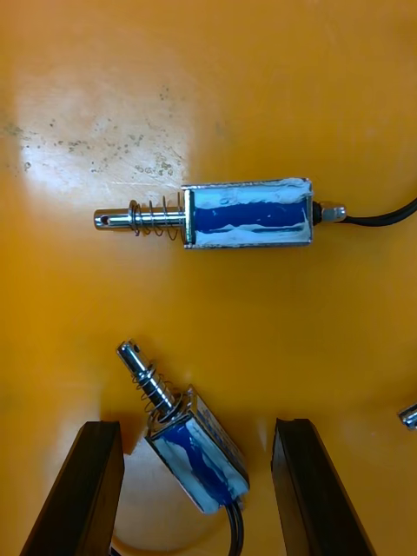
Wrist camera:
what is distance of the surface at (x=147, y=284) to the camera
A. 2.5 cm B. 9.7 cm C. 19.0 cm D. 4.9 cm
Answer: B.
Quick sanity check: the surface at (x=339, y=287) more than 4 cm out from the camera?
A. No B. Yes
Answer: B.
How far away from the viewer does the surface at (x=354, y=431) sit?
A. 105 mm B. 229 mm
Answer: A.
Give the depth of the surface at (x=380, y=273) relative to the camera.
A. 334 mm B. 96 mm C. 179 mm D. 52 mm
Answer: B.
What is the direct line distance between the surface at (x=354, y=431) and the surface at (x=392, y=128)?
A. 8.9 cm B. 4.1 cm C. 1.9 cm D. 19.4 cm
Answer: A.
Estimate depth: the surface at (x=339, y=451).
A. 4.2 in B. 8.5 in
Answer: A.
